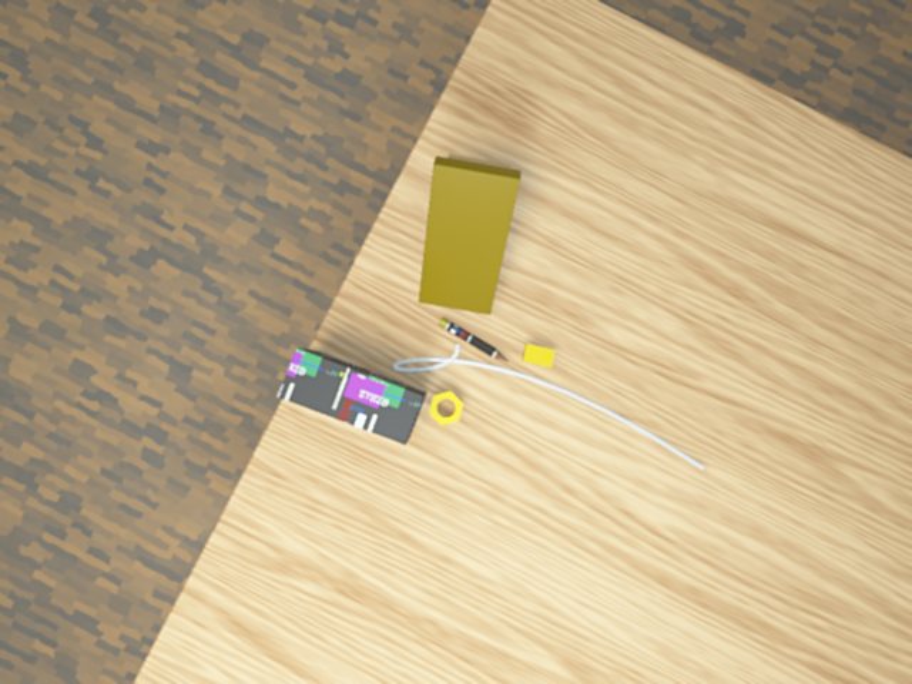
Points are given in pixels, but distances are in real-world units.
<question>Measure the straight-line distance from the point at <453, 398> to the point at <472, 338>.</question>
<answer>67 millimeters.</answer>
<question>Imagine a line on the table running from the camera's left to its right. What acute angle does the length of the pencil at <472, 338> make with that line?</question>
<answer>31°.</answer>
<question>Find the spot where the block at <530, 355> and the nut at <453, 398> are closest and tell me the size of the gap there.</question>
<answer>78 millimeters.</answer>
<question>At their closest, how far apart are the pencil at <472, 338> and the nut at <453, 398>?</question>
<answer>53 millimeters.</answer>
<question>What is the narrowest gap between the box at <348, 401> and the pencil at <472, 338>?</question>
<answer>67 millimeters.</answer>
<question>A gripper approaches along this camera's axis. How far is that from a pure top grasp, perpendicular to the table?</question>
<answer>2°.</answer>
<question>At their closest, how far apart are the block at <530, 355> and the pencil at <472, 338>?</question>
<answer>14 millimeters.</answer>
